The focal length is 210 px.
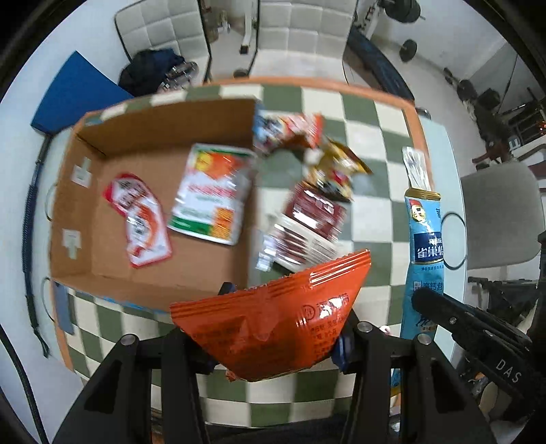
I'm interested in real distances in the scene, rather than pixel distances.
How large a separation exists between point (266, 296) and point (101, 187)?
1.336 ft

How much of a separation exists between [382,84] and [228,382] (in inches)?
66.95

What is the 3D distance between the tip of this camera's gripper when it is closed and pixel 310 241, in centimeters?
16.5

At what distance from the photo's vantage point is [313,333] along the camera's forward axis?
0.08 metres

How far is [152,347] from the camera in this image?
7.0 cm

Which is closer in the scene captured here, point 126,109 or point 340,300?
point 340,300

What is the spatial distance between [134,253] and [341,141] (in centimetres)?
39.4

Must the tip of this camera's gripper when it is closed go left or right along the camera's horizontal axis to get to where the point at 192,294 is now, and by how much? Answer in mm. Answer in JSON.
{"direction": "left", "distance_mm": 114}

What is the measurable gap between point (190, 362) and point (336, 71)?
100.8 cm

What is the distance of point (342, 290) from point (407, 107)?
494 millimetres

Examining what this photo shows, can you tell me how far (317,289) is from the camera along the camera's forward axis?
81mm

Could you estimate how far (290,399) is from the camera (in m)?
0.28

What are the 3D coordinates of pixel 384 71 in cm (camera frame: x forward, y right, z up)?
(102.0, 78.7, 115.1)

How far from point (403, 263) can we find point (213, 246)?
1.037ft

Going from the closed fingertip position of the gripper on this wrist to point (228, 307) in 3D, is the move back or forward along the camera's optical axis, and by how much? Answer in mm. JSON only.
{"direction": "back", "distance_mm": 51}

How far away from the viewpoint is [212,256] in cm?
29.2

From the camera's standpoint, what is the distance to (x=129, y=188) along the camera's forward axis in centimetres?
27.6

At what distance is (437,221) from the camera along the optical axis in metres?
0.14

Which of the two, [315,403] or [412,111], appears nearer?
[315,403]

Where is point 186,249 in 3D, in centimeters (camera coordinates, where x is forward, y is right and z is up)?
(29.1, -13.1, -2.5)

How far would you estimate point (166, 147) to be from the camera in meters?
0.30

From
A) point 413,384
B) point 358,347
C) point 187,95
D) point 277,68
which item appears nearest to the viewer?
point 413,384

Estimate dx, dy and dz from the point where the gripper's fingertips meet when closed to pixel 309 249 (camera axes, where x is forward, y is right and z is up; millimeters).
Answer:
(155, 47, 10)

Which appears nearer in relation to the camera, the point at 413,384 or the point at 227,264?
the point at 413,384

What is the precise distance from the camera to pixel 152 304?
188mm

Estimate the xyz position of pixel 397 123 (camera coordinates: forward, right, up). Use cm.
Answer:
(34.1, 25.5, 22.7)

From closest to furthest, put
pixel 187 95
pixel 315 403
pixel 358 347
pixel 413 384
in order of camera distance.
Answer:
pixel 413 384 < pixel 358 347 < pixel 315 403 < pixel 187 95
